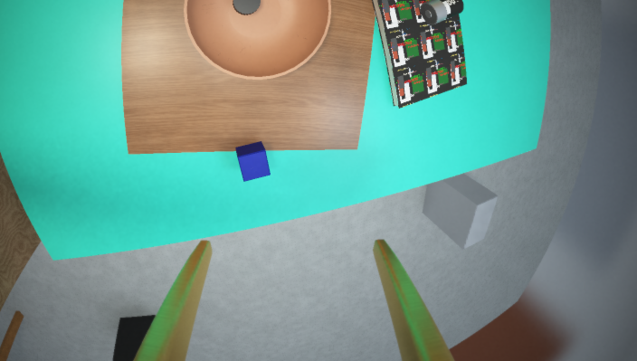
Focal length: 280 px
Q: The spot at (395, 218): how much farther than the book seen at (404, 27)? A rough figure will do.
A: approximately 53 in
Q: Is the battery seen at (442, 8) nearer the camera than the cap seen at (246, 1) is?
A: no
Q: Looking at this photo, what's the depth of the bowl seen at (273, 23)? A rough figure will do.
A: approximately 11 in
Q: closest to cam between the spot at (152, 143) and the spot at (292, 321)?
A: the spot at (152, 143)
Q: How far is the cube seen at (252, 161) from where the picture was taken? A rough figure will do.
A: approximately 13 in
